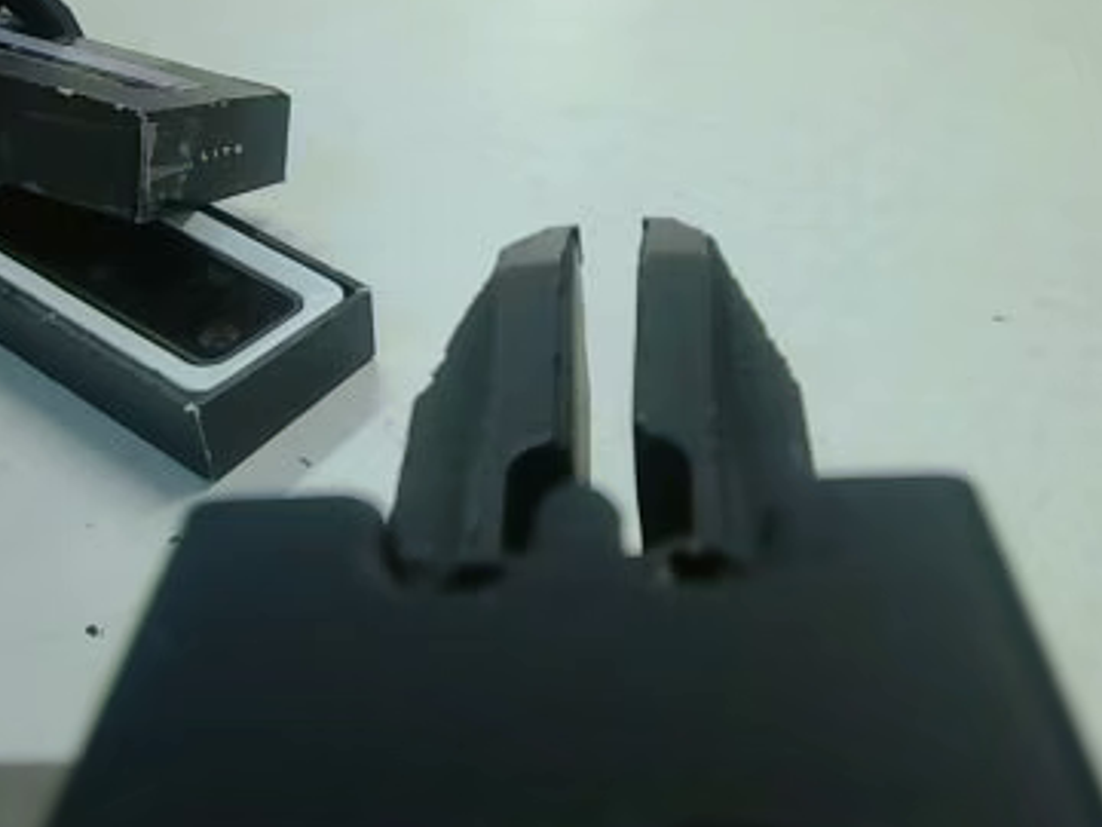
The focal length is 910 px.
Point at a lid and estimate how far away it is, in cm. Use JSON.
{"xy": [56, 105], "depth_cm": 19.8}
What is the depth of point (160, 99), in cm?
20.2
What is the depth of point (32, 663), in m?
0.150
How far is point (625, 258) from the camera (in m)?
0.258
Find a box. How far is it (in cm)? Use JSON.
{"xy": [179, 366], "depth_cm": 17.6}
